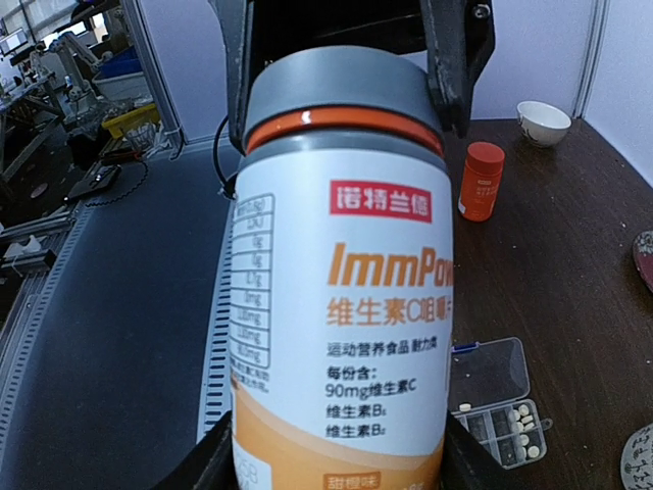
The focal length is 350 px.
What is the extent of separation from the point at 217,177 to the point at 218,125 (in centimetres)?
17.2

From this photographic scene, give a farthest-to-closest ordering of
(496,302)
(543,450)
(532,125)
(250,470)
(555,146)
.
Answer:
(555,146) > (532,125) > (496,302) > (543,450) > (250,470)

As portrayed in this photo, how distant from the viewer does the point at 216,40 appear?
22.89 inches

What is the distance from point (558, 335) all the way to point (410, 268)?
0.393 meters

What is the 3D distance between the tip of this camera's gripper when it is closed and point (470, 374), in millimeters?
294

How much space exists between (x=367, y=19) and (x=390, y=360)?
132mm

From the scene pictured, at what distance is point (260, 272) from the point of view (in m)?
0.066

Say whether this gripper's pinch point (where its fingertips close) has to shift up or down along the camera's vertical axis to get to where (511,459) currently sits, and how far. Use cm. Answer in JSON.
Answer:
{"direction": "down", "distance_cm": 15.7}

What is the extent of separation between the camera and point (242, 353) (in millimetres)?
67

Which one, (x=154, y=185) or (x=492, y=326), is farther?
(x=154, y=185)

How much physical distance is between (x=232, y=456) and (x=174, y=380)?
0.339m

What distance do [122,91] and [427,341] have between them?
100.8cm

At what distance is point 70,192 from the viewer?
2.166ft

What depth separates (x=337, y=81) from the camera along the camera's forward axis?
0.220 ft

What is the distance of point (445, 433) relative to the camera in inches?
3.07

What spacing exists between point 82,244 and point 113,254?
0.108 meters

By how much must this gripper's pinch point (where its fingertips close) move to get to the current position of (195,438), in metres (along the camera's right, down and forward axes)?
(-0.146, 0.153, 0.216)

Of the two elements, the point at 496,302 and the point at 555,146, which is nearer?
the point at 496,302

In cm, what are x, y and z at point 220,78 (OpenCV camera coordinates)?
(-23.0, -34.2, 64.1)

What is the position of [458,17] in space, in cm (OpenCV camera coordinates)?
(3.1, -5.5, 6.8)

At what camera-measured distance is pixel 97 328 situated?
41.2 cm

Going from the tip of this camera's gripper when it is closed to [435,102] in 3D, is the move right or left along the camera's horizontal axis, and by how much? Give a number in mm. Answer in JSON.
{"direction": "right", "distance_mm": 22}

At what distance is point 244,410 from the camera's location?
0.064m

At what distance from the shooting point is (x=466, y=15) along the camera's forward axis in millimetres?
98

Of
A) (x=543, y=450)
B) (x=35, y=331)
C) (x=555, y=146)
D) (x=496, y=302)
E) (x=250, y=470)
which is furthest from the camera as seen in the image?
(x=555, y=146)

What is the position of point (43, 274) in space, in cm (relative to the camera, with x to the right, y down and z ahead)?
(-55.0, 6.0, 50.0)

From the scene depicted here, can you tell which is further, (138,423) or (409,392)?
(138,423)
